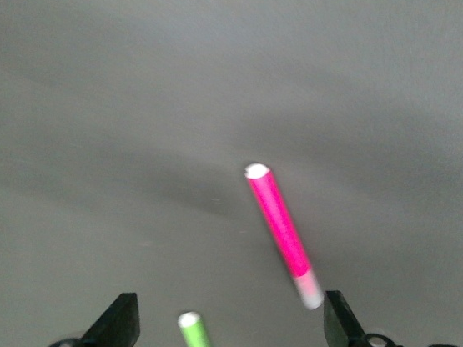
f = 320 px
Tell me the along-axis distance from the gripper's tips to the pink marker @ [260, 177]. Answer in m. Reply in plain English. Depth-wise, along the approach, the pink marker @ [260, 177] lies in front of the fingers by 0.07 m.
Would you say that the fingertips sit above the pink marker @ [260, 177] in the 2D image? No.
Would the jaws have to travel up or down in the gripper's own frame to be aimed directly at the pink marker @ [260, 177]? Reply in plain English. In the gripper's frame, pointing straight at the pink marker @ [260, 177] requires the gripper to move up.
